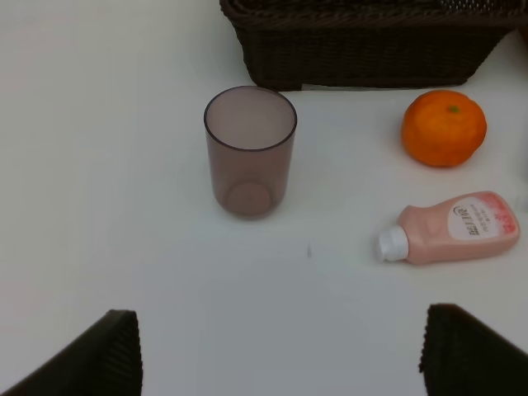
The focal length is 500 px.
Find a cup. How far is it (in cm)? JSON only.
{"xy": [249, 150], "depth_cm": 35.7}
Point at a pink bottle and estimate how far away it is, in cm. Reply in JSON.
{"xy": [458, 230], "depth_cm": 40.3}
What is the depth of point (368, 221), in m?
0.45
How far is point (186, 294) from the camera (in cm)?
40.1
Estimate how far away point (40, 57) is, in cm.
56.5
